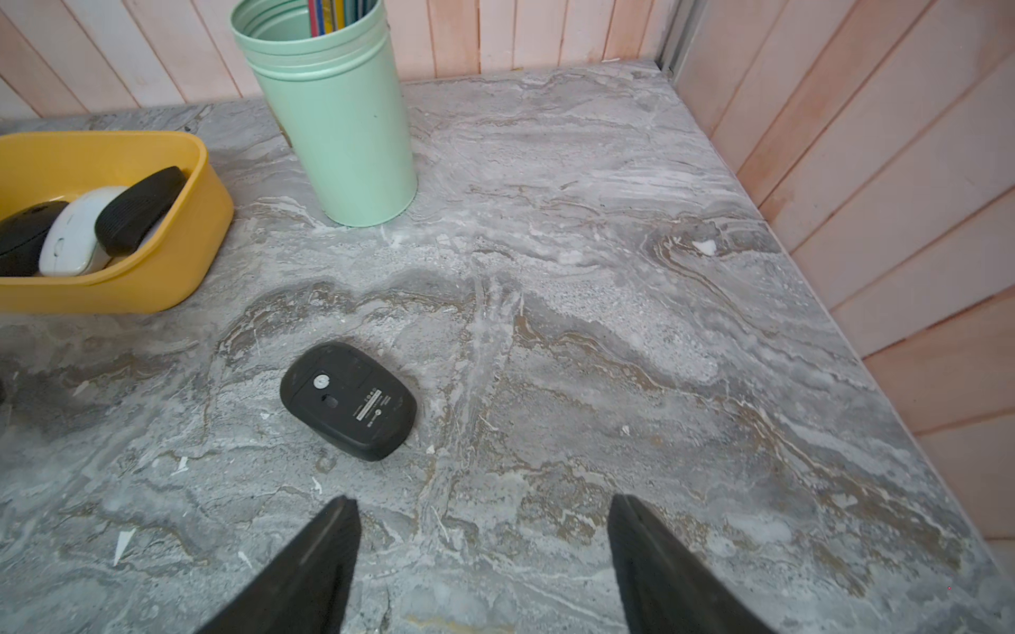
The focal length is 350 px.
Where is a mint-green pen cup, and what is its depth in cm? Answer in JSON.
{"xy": [329, 77], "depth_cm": 25.7}
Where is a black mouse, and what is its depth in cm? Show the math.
Pixel: (340, 390)
Endpoints: (296, 359), (404, 439)
Size in the image = √((404 − 296)² + (439 − 359)²) = 134 px
True size ≈ 9.8 cm
Distance from the camera = focal length × true size ÷ size in the image = 350 × 9.8 ÷ 134 = 25.6 cm
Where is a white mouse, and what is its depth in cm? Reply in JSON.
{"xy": [72, 254], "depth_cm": 32.3}
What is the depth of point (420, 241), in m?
0.359
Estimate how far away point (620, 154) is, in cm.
41.7
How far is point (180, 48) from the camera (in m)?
0.463
